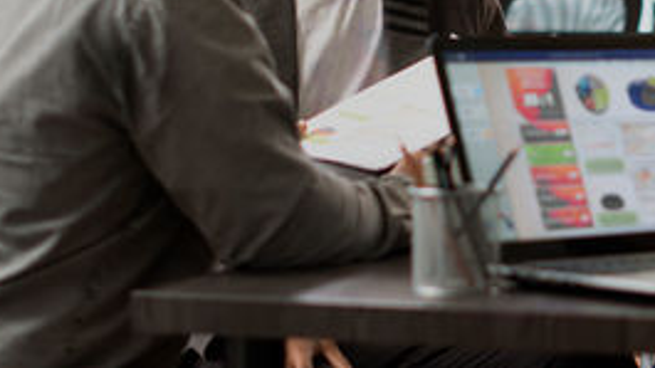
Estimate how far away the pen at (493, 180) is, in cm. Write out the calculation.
Opposite edges: (520, 148), (472, 212)
Physical size parallel to the image plane: about 8.3 cm
Size in pixels = sqrt((520 - 472)^2 + (212 - 148)^2) = 80 px
Focal length: about 2460 px
Depth = focal length * physical size / size in pixels = 2460 * 8.3 / 80 = 255.2 cm
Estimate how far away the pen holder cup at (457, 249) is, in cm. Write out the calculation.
Opposite edges: (448, 188), (448, 299)
Physical size parallel to the image plane: about 11.4 cm
Size in pixels = 299 - 188 = 111 px
Depth = focal length * physical size / size in pixels = 2460 * 11.4 / 111 = 252.6 cm
